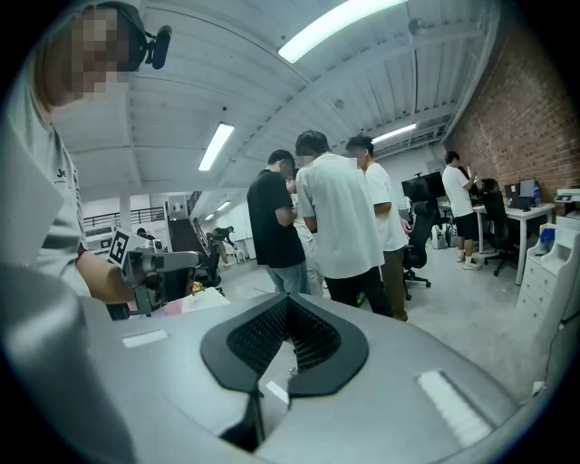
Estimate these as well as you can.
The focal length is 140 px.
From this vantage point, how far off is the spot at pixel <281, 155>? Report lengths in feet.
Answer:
about 3.3 feet
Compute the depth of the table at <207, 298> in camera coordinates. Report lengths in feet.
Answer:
about 2.6 feet
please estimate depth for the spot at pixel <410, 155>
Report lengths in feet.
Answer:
about 10.1 feet
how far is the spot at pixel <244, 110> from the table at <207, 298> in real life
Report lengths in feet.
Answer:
about 7.6 feet
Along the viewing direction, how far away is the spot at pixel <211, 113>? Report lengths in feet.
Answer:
about 4.7 feet
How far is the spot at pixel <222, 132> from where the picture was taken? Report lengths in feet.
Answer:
about 4.7 feet
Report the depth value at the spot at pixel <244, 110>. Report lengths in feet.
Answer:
about 5.1 feet
